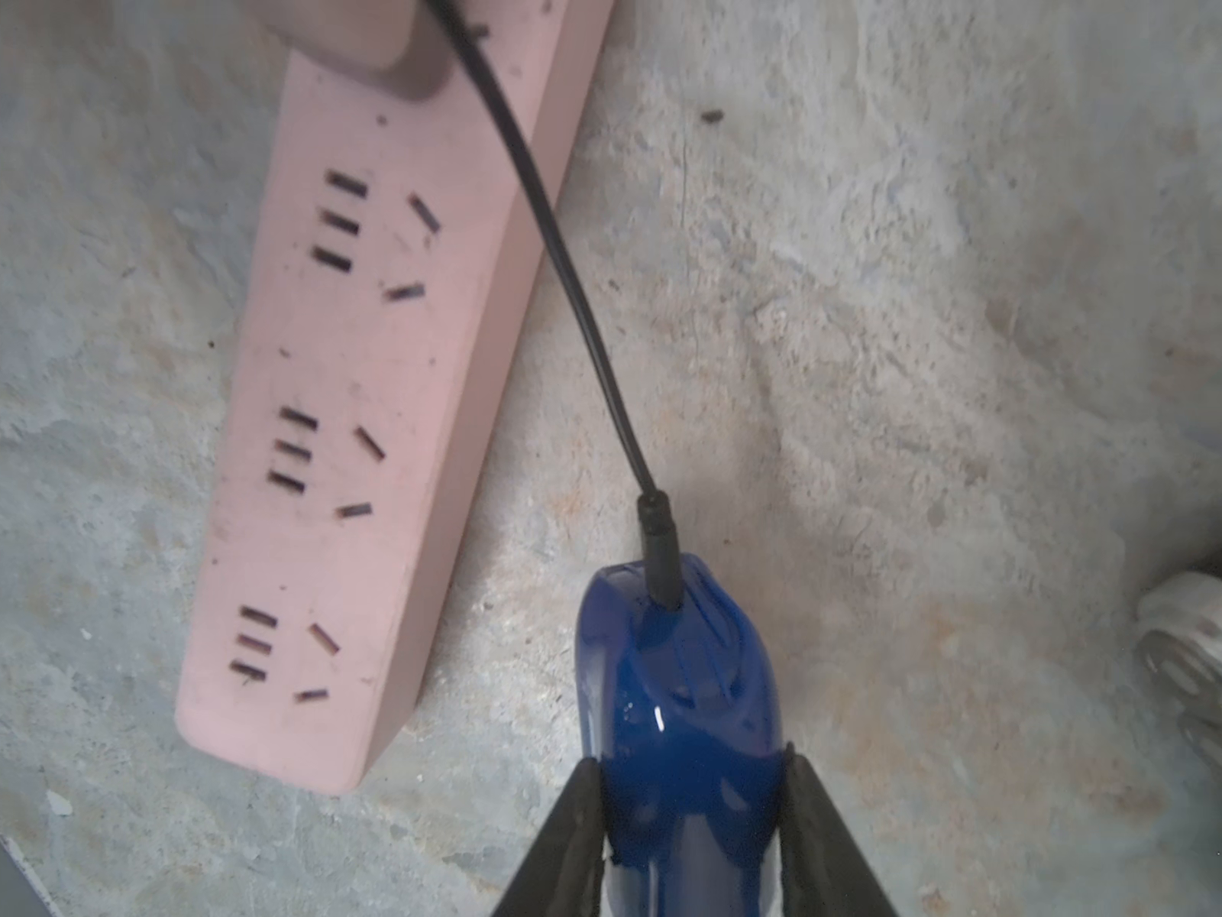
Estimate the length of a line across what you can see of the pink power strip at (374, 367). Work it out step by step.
Actual size ≈ 13.9 cm
Opposite edges: (297, 785), (425, 99)
Size in pixels = √((425 − 297)² + (785 − 99)²) = 698 px
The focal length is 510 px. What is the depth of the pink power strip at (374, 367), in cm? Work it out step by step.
Depth = focal length × actual size ÷ size in pixels = 510 × 13.9 ÷ 698 = 10.2 cm
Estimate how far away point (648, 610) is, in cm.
9.8
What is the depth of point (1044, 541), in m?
0.133
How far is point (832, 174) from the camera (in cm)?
11.8
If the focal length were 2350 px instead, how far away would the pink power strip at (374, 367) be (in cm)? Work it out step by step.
Depth = focal length × actual size ÷ size in pixels = 2350 × 13.9 ÷ 698 = 46.8 cm
